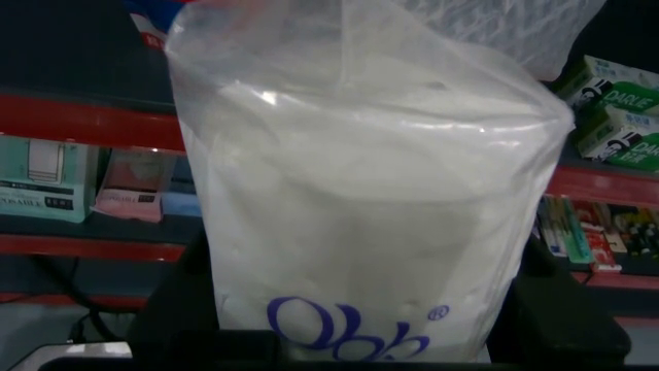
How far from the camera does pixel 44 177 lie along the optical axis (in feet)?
1.997

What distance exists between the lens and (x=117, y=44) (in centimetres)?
31.9

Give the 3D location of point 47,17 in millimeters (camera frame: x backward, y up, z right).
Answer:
(-318, 158, -255)

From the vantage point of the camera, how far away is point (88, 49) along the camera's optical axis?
0.309 m

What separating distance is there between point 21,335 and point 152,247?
0.554 metres

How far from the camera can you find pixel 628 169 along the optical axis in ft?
1.272

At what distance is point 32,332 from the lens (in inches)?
34.75

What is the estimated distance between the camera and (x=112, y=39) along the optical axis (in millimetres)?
320

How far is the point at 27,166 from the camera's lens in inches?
23.70

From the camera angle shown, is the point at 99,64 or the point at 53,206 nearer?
the point at 99,64

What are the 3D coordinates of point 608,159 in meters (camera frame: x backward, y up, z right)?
(-0.377, 0.031, 0.318)

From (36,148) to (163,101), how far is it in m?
0.462

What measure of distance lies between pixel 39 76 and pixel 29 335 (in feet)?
2.990

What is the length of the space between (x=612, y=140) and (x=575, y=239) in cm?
59.8

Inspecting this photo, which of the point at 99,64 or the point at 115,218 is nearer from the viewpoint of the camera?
the point at 99,64

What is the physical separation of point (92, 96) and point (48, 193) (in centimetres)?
44.5

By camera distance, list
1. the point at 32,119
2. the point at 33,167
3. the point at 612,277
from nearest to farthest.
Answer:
the point at 32,119
the point at 33,167
the point at 612,277

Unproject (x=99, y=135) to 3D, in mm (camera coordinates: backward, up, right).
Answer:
(-308, 46, -202)

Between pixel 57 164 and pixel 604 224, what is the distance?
48.94 inches

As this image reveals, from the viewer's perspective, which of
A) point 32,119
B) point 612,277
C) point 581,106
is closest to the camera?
point 32,119

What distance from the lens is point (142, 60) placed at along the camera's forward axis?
0.317 m

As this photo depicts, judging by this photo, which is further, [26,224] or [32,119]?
[26,224]

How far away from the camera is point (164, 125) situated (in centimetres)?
30.4
